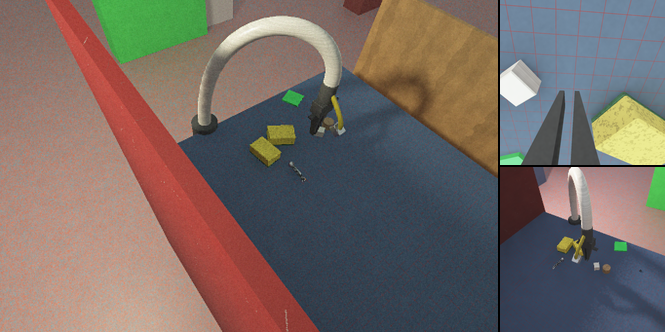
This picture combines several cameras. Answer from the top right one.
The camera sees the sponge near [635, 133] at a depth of 0.124 m.
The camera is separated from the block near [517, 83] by 0.106 m.
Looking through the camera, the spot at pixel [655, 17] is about 0.108 m away.
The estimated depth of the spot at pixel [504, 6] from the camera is 0.096 m.
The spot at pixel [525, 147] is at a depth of 0.197 m.
